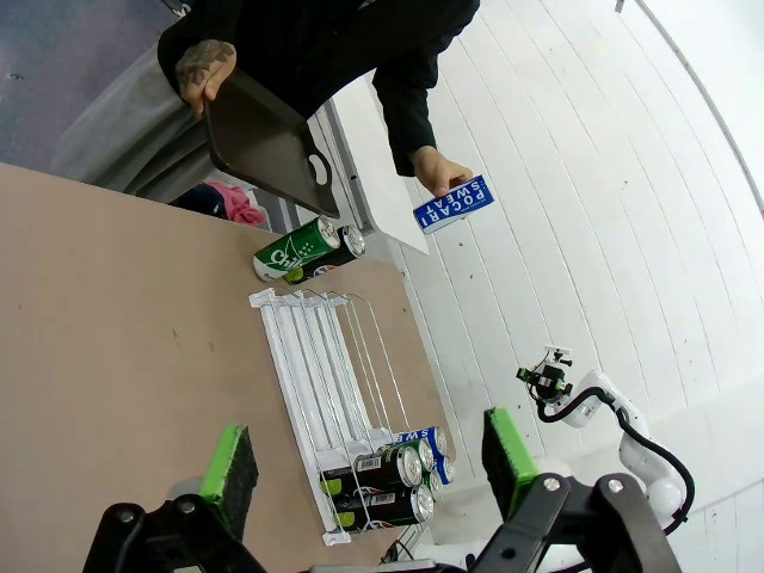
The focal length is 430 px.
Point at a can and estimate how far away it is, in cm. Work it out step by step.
Pixel: (316, 238)
Edges: (286, 234), (303, 264)
Size in pixels = sqrt((303 - 286)^2 + (264 - 234)^2) = 34 px
Actual size: about 4.9 cm
Distance = focal length * actual size / size in pixels = 430 * 4.9 / 34 = 62.0 cm
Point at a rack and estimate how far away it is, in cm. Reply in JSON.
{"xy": [319, 357], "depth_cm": 69.4}
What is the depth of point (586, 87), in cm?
197.2
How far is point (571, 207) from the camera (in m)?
1.97
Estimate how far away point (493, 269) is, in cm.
208.8
